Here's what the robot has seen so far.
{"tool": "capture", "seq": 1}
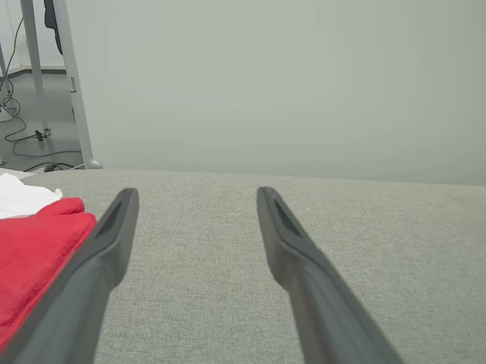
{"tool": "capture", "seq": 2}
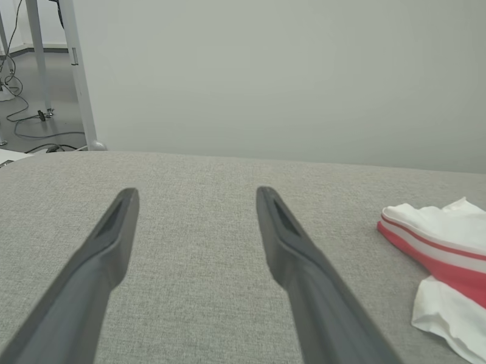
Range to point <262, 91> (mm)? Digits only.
589
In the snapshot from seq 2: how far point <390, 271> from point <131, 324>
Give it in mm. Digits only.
205
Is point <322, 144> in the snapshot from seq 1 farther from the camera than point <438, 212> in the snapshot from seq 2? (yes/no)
Yes.
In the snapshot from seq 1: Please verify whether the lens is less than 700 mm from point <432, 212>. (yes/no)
Yes.
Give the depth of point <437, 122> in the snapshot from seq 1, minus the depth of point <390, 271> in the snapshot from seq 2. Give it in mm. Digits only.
417
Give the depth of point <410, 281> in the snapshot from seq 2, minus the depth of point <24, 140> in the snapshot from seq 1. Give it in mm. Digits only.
-1094
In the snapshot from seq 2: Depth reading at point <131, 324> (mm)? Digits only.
193
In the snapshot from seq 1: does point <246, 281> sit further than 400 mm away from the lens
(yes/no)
No.
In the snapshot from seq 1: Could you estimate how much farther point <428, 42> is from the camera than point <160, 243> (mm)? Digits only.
281
